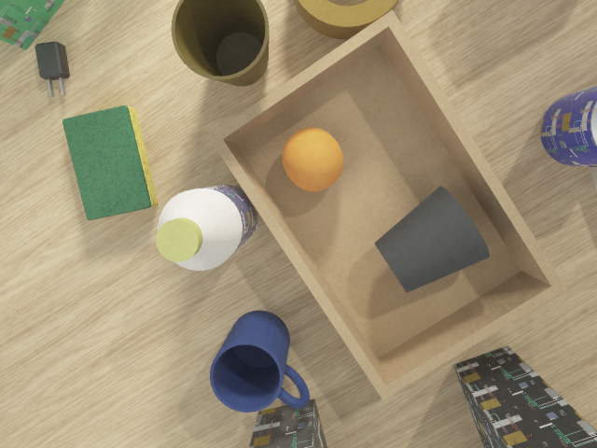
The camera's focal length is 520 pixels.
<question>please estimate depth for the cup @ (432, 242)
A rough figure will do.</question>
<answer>47 cm.</answer>
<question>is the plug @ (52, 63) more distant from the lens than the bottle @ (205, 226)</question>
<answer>Yes.</answer>
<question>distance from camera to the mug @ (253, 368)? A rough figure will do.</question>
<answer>57 cm.</answer>
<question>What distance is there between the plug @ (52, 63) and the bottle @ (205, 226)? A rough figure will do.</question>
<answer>29 cm.</answer>
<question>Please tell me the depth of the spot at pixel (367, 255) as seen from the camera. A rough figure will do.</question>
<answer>55 cm.</answer>
